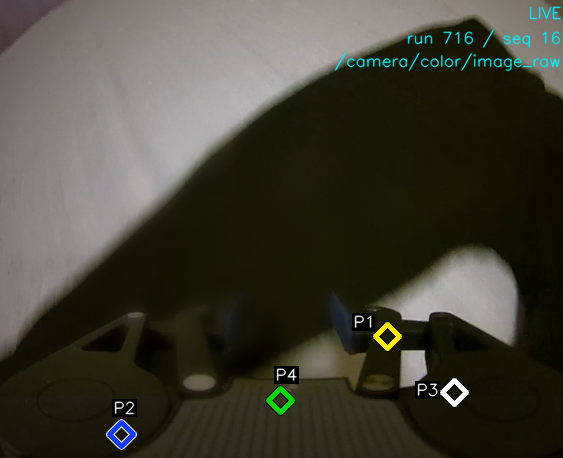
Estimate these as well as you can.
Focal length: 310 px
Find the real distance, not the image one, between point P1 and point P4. 0.044 m
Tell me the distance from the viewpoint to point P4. 0.057 m
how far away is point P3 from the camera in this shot 0.051 m
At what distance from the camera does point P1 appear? 0.085 m
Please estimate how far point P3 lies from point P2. 0.069 m
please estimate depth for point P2 0.042 m
